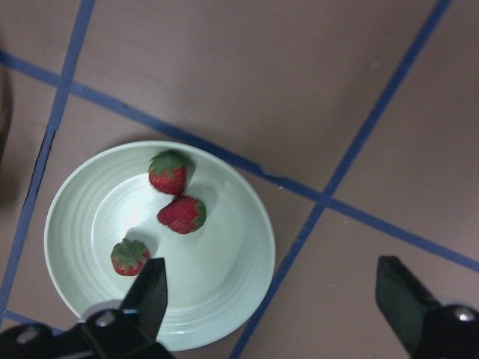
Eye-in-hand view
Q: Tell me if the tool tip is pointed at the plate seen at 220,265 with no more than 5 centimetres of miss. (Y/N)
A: N
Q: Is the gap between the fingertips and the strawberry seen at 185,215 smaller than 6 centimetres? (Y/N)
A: N
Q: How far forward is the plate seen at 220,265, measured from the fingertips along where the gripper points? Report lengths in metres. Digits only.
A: 0.151
